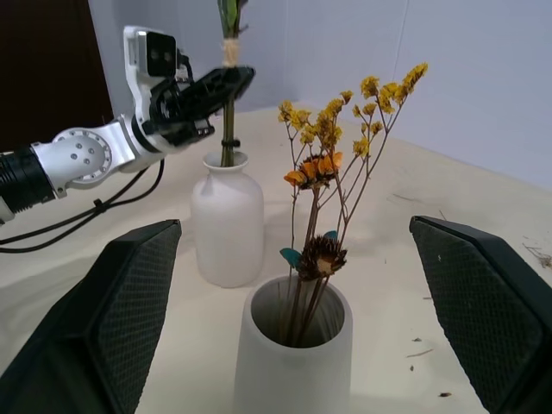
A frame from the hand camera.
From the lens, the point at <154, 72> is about 302 mm away.
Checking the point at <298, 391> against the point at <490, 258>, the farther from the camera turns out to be the point at <298, 391>.
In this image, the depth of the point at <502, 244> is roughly 74 mm.
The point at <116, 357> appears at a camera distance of 63 mm.
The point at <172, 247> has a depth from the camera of 97 mm.
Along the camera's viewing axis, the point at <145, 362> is 75 mm out.
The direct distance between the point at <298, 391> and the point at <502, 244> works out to 136 mm.
